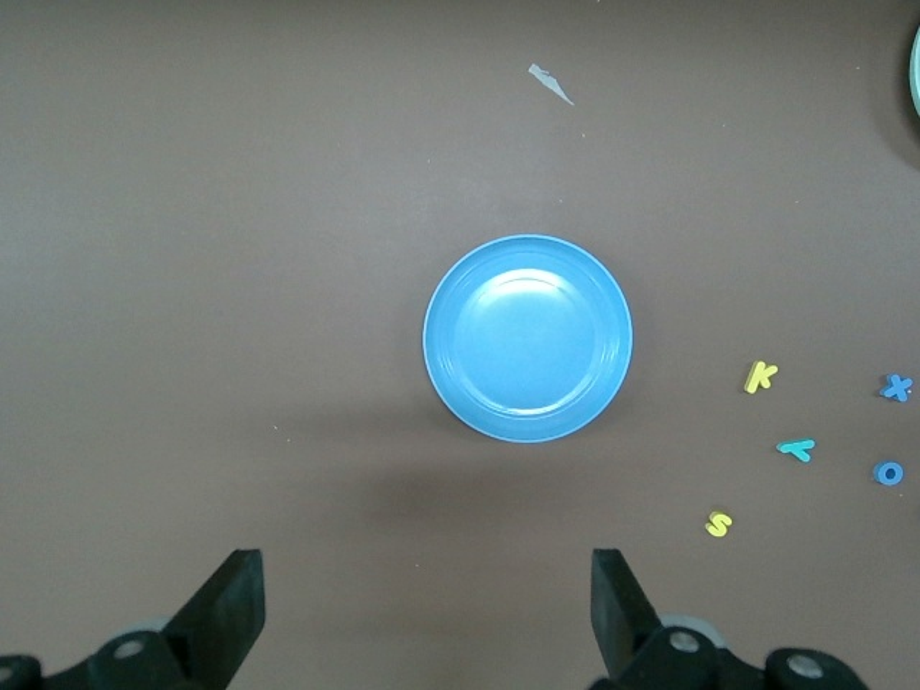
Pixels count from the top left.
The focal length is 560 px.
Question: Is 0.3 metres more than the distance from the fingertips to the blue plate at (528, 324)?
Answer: No

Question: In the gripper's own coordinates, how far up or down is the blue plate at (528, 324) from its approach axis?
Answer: Up: 0.055 metres

